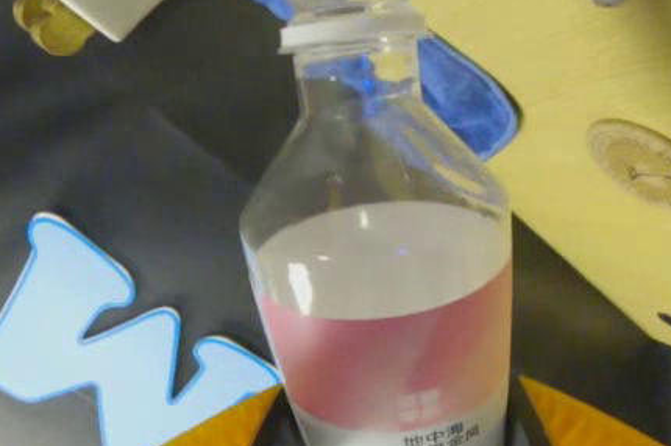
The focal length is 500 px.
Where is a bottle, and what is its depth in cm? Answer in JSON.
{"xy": [376, 217], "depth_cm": 9.5}
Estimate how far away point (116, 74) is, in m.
0.525
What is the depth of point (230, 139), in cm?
56.5
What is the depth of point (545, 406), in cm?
12.2
